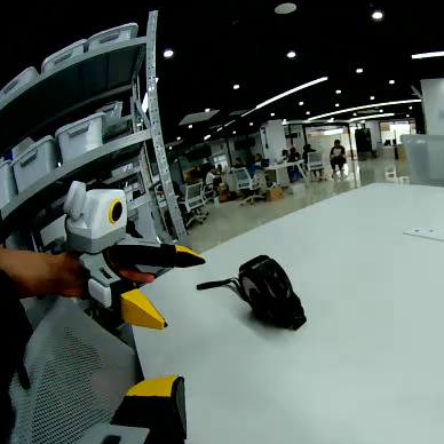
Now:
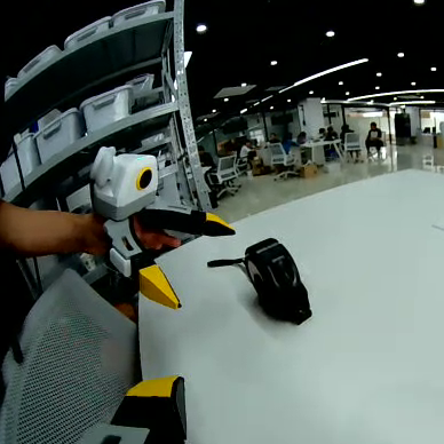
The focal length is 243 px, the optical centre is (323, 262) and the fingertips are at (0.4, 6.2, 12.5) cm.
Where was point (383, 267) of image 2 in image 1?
[364, 273]
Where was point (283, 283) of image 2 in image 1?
[278, 293]
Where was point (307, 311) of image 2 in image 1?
[302, 317]
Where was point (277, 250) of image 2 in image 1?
[270, 264]
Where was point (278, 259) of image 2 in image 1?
[273, 271]
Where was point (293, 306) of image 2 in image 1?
[289, 313]
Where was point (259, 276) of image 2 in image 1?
[255, 289]
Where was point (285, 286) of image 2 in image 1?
[281, 296]
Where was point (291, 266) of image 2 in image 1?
[284, 277]
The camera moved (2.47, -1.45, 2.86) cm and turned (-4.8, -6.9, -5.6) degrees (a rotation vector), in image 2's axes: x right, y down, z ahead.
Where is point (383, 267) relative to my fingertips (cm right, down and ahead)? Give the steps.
Match in image 1: (364, 273)
Lens distortion: too large to triangulate
Depth ~ 36.5 cm
Right of the camera ~ 9.3 cm
Down from the camera ~ 0.7 cm
Offset = (right, down, depth) - fingertips = (9.3, 0.7, 36.5) - (0.4, 6.2, 12.5) = (8.9, -5.5, 24.0) cm
Is that point where the fingertips would close? no
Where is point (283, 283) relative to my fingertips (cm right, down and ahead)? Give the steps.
Match in image 1: (278, 293)
Lens distortion: small
Corrected for the turn = (278, 293) rotated by (4.8, 6.9, 5.6) degrees = (306, 269)
Parallax in x = 306 - 283 = 23 px
Pixels from centre = 306 - 323 = -17 px
Depth = (focal length * move right - pixels from centre * move ahead) / parallax = (243 * 2.47 - (-17) * 2.86) / 23 = (600.21 - (-48.62)) / 23 = 648.83 / 23 = 28.2 cm
Right of the camera = (x - centre x) * depth / focal length = (283 - 323) * 28.2 / 243 = -4.6 cm
Down from the camera = (y - centre y) * depth / focal length = (283 - 262) * 28.2 / 243 = 2.4 cm
Offset = (right, down, depth) - fingertips = (-4.6, 2.4, 28.2) - (0.4, 6.2, 12.5) = (-5.0, -3.8, 15.7) cm
Is that point where the fingertips would close? no
